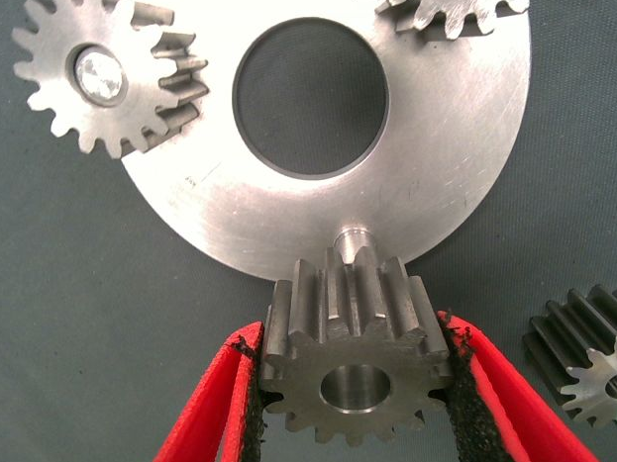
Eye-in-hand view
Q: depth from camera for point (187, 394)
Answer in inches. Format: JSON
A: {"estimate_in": 7.7}
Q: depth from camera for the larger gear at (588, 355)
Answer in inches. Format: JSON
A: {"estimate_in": 5.4}
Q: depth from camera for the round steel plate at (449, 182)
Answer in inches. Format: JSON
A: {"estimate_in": 5.1}
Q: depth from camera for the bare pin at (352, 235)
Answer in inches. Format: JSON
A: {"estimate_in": 5.4}
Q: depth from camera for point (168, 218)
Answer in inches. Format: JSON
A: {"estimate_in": 5.6}
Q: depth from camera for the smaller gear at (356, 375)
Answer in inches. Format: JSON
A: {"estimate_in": 3.5}
